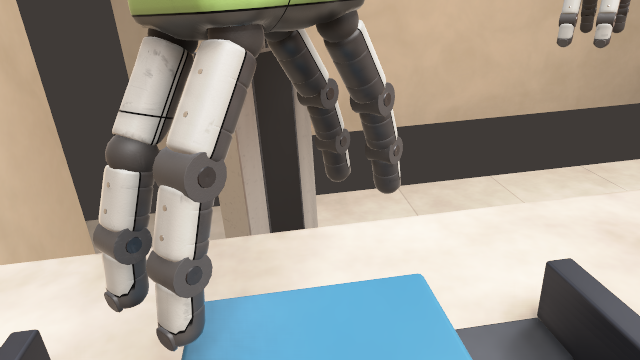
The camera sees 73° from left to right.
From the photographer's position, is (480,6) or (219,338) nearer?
(219,338)

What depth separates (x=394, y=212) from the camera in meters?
2.34

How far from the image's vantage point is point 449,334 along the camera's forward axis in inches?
6.76

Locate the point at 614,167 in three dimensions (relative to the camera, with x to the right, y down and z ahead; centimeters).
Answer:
(183.2, -7.8, 270.7)

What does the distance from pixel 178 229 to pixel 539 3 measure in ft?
13.40

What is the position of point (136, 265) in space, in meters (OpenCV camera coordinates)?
(-0.072, 0.034, 0.171)

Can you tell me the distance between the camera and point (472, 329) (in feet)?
0.83

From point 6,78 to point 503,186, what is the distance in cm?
242.6

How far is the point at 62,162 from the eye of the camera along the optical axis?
70.67 inches

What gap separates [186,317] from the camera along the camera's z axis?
150mm

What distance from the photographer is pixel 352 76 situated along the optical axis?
207 millimetres

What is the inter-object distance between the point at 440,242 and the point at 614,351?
154 mm

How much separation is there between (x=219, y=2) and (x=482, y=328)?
0.22 m

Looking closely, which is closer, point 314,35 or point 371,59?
point 371,59

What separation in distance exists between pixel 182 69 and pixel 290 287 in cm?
18.2

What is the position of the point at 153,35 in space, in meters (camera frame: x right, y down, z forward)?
(-0.063, -0.055, 0.166)

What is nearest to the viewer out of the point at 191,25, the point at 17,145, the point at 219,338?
the point at 191,25

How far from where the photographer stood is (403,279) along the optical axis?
20.5 centimetres

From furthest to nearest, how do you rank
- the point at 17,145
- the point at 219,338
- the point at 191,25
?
the point at 17,145, the point at 219,338, the point at 191,25

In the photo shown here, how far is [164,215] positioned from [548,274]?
209mm

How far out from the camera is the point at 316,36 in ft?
11.09

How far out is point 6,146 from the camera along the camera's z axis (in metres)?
1.43

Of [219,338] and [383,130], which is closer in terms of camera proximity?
[219,338]
